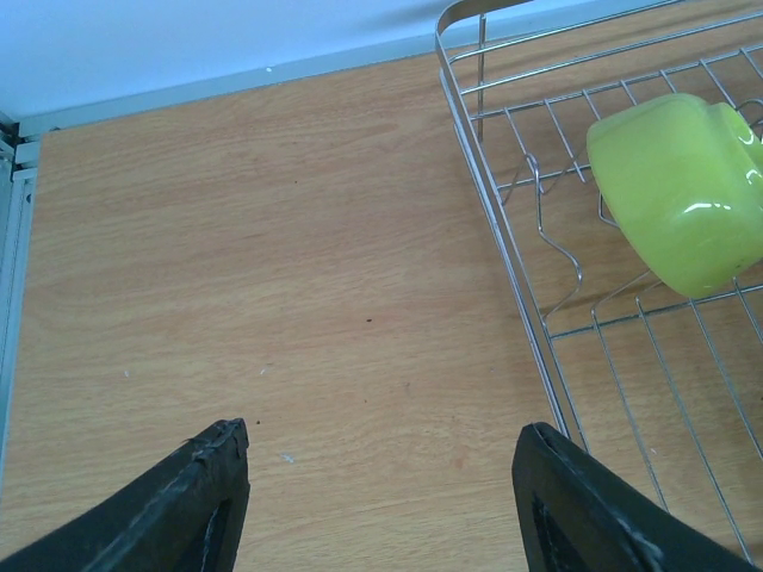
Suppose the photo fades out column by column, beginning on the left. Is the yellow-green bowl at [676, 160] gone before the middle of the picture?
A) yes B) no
B) no
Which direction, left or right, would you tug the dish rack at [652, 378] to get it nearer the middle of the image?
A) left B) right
A) left
